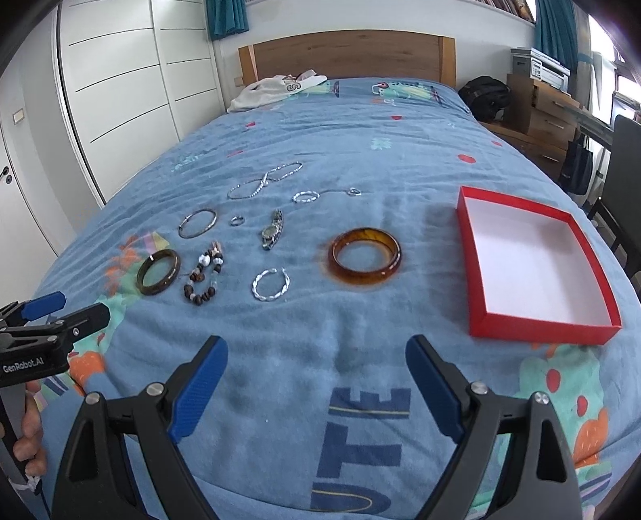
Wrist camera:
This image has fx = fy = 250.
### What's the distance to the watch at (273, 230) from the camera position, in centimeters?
31.3

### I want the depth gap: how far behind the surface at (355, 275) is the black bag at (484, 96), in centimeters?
82.6

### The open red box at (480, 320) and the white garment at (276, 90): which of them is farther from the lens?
white garment

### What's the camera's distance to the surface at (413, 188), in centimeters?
35.3

